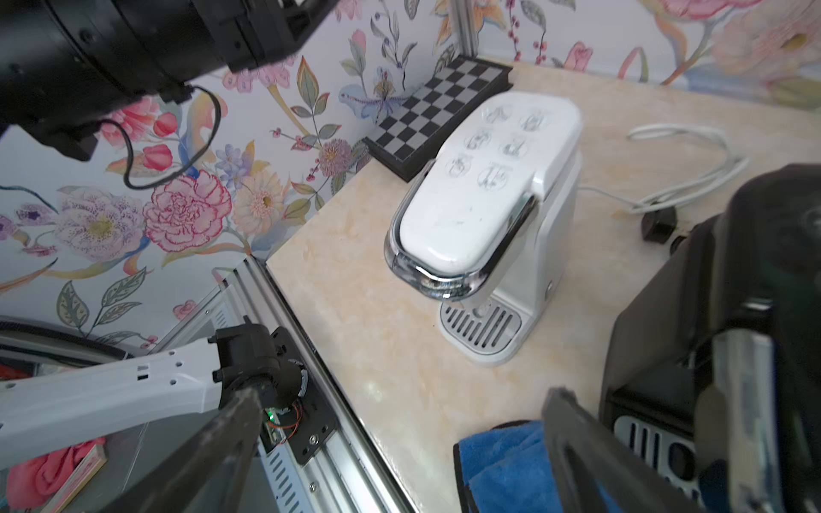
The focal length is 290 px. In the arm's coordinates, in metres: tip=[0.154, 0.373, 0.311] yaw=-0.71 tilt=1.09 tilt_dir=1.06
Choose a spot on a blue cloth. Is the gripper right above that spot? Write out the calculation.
Blue cloth: pixel (501, 467)
Where the gripper would land: (491, 441)
Offset right in the picture ≈ 0.008 m
Offset up in the picture ≈ -0.020 m
Picture right, in the arm's axes = (cos(yaw), sin(yaw)) = (cos(-0.71), sin(-0.71)) = (0.758, -0.652)
Picture up, in the arm's axes = (-sin(yaw), cos(yaw)) = (0.652, 0.758)
Move = offset right × picture right + offset up × picture up = 0.008 × (0.758, -0.652) + (-0.020) × (0.652, 0.758) = (-0.007, -0.020) m
New position = tip + move = (0.154, 0.373) + (-0.007, -0.020) = (0.147, 0.353) m
Length of the move = √((-0.007)² + (-0.020)²) = 0.021 m
Lined up (within 0.02 m)? 0.021 ≥ 0.02, so no
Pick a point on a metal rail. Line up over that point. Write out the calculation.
Metal rail: pixel (311, 355)
Where the gripper would land: (491, 441)
Offset right in the picture ≈ -0.270 m
Offset up in the picture ≈ 0.110 m
Picture right, in the arm's axes = (cos(yaw), sin(yaw)) = (cos(-0.71), sin(-0.71)) = (0.758, -0.652)
Picture up, in the arm's axes = (-sin(yaw), cos(yaw)) = (0.652, 0.758)
Move = offset right × picture right + offset up × picture up = -0.270 × (0.758, -0.652) + 0.110 × (0.652, 0.758) = (-0.133, 0.259) m
New position = tip + move = (0.154, 0.373) + (-0.133, 0.259) = (0.021, 0.632) m
Length of the move = √((-0.133)² + 0.259²) = 0.291 m
Lined up to begin with (within 0.02 m)? 0.291 ≥ 0.02, so no
